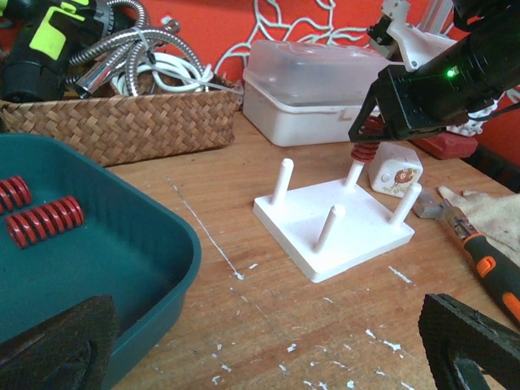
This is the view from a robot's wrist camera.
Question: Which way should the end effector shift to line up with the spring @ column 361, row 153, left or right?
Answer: right

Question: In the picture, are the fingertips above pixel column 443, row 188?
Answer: no

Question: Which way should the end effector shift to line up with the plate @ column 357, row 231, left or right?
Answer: right

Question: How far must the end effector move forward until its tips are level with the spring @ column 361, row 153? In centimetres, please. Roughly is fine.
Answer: 30cm

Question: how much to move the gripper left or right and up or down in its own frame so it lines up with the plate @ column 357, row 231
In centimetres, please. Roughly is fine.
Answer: right 10cm and down 11cm

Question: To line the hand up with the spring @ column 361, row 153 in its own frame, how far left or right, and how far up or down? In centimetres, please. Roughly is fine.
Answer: right 11cm and down 4cm

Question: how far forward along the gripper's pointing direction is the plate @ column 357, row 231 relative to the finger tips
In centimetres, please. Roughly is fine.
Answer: 24cm

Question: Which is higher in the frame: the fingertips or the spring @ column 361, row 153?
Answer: the spring @ column 361, row 153

